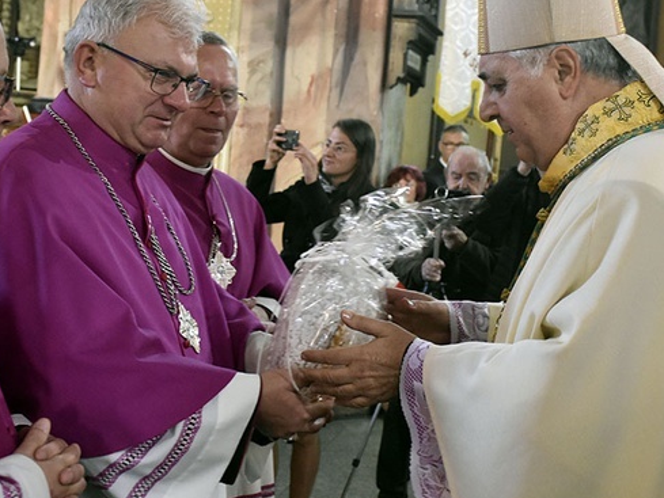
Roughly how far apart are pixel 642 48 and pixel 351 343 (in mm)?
890

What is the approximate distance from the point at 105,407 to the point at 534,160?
1.07 meters

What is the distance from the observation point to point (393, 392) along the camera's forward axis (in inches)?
91.9

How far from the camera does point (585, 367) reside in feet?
6.27

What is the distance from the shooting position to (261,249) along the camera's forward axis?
379 centimetres

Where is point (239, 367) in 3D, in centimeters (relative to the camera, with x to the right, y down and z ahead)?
(-24, 30, 261)

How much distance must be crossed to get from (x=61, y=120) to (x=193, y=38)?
35cm

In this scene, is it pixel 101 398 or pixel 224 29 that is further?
pixel 224 29

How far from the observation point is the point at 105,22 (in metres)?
2.25

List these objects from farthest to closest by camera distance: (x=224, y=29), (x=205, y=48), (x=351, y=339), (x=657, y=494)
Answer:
(x=224, y=29) > (x=205, y=48) > (x=351, y=339) > (x=657, y=494)

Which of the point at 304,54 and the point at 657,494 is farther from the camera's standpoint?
the point at 304,54

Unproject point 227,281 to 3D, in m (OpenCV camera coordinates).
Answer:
(-0.35, 0.11, 3.46)

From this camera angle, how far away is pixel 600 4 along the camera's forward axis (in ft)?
7.23

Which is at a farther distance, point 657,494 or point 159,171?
point 159,171

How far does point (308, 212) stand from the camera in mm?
5168

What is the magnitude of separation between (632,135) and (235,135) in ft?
17.2

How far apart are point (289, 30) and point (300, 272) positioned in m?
5.31

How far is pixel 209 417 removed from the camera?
2.05 metres

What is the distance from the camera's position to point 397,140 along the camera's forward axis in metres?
8.51

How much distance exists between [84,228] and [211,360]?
0.57m

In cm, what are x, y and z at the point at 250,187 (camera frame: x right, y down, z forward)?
(-43, -32, 542)

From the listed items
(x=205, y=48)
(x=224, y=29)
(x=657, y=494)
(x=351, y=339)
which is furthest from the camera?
(x=224, y=29)

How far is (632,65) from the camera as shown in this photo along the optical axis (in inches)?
84.6
